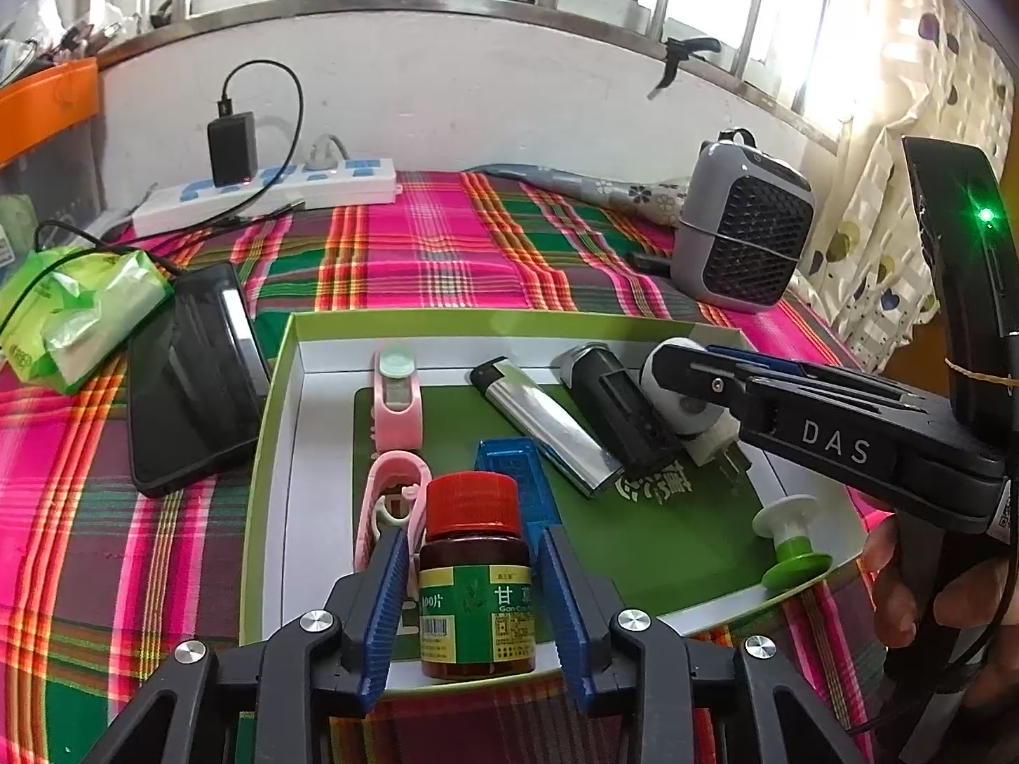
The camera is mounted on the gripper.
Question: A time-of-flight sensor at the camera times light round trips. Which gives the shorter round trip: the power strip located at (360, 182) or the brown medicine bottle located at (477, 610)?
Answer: the brown medicine bottle

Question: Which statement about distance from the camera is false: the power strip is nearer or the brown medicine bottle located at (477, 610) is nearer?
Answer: the power strip is nearer

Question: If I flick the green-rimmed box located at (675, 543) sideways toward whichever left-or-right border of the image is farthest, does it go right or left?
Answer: left

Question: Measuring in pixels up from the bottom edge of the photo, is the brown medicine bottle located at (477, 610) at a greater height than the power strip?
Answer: no

